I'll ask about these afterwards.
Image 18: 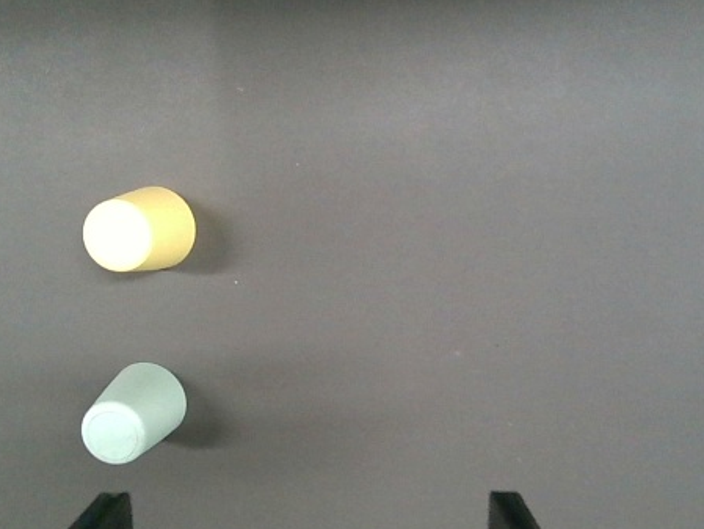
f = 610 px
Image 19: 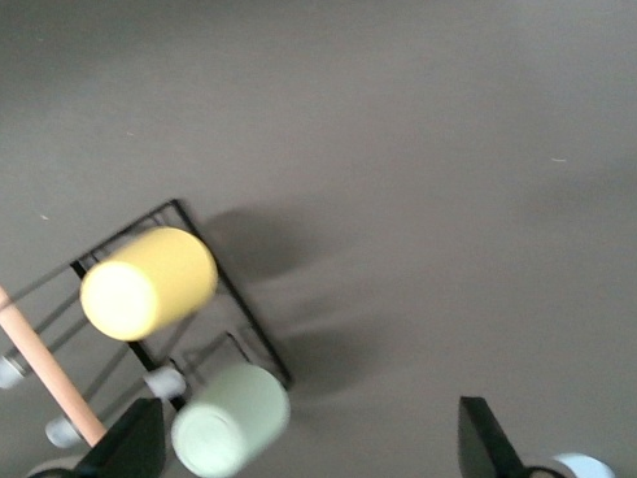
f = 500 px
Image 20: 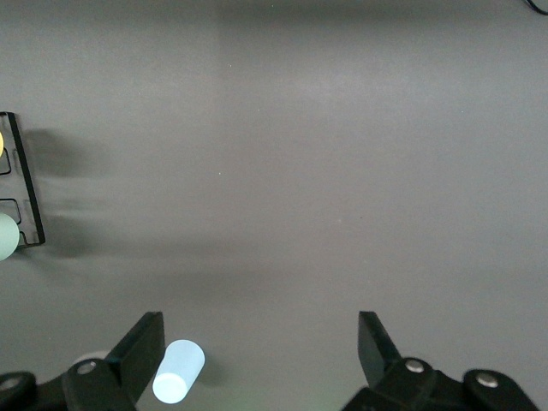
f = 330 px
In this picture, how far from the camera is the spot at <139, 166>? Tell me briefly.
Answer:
I'd estimate 556 mm.
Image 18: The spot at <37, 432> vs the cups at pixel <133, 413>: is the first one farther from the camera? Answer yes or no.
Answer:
yes
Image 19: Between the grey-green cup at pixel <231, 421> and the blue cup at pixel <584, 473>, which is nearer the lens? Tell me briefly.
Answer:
The closer one is the grey-green cup.
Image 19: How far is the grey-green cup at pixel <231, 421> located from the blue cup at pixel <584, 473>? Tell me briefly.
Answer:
Roughly 383 mm.
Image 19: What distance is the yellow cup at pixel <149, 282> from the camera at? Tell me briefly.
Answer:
I'd say 351 mm.
